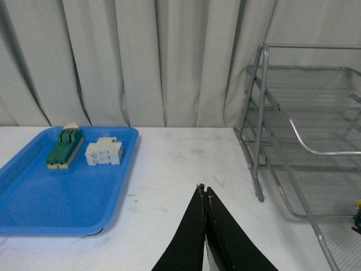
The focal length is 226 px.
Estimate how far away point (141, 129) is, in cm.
69.4
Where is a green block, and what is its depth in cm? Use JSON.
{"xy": [63, 149], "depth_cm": 53.8}
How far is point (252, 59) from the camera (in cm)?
55.7
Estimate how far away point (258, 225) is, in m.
0.40
